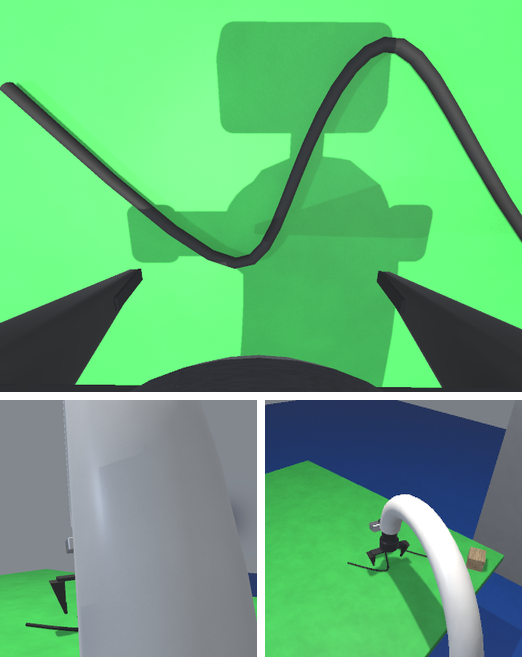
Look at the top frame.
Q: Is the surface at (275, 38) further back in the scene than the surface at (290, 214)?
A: no
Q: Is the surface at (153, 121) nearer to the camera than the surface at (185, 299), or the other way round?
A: the surface at (153, 121)
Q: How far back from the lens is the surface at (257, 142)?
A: 124 millimetres
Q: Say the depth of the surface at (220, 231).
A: 135 millimetres
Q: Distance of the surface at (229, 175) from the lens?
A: 128 millimetres
